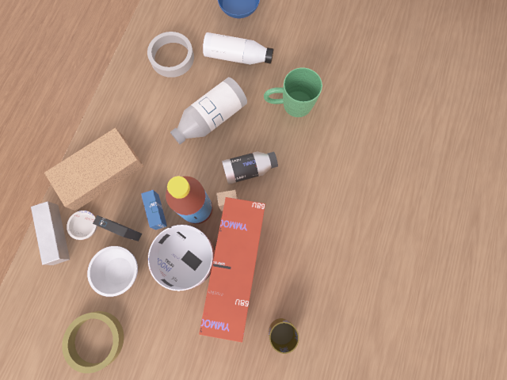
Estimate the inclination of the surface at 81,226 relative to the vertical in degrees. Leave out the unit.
90
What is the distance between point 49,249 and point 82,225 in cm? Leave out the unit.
6.9
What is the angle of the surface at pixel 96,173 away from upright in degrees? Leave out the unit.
90
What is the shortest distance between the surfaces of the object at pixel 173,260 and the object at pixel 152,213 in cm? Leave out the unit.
1.6
